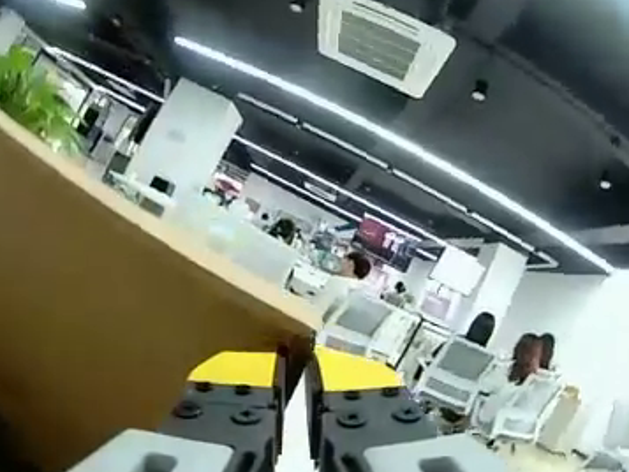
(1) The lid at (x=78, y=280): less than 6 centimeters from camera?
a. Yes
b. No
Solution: b.
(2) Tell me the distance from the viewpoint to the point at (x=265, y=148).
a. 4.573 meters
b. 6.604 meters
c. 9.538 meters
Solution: a.
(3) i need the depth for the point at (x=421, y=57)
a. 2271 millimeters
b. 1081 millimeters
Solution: a.
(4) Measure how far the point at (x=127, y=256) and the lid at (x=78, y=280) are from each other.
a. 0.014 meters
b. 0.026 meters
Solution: b.
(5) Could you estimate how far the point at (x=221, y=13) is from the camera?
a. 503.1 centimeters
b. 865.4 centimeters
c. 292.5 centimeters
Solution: c.
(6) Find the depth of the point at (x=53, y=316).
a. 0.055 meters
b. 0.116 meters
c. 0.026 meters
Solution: b.
